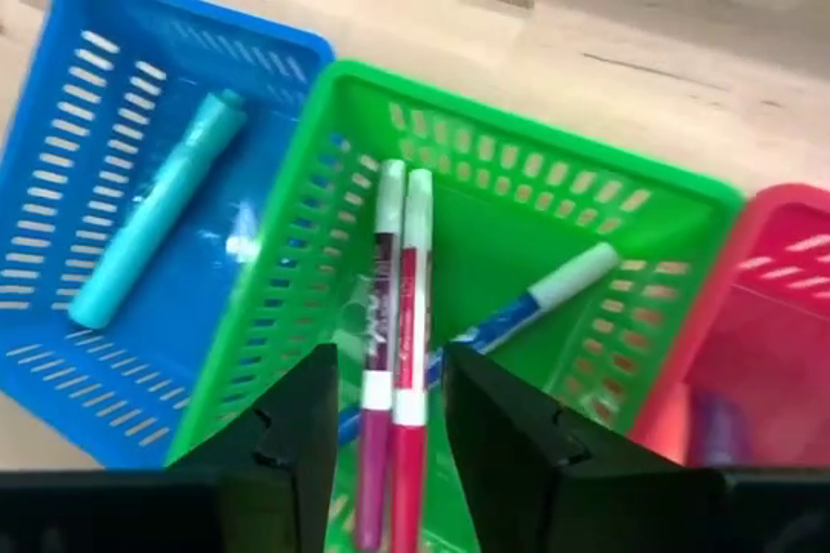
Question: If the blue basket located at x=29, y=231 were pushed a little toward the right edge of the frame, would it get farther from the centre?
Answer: no

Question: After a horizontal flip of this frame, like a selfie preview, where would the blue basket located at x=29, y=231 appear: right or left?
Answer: right

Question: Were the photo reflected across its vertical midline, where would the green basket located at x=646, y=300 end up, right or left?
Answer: left

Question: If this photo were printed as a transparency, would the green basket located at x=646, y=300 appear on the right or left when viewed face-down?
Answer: left

